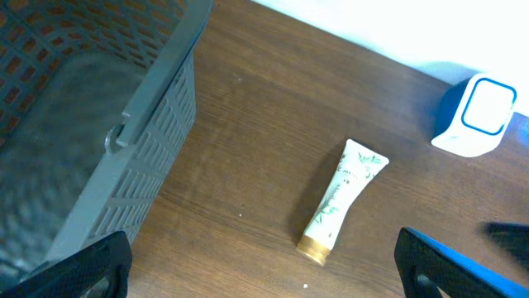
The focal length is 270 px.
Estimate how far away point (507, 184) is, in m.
0.503
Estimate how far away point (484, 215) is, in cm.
48.4
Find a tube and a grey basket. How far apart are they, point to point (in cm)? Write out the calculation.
Tube: pixel (362, 162), depth ≈ 45.5 cm
Grey basket: pixel (97, 81), depth ≈ 46.3 cm
Difference in the image plane ≈ 47.7 cm
Depth difference = 46.3 - 45.5 = 0.8 cm
Straight-line distance = √(difference in the image plane² + depth difference²) = √(47.7² + 0.8²) = 47.7 cm
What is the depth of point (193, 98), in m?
0.378
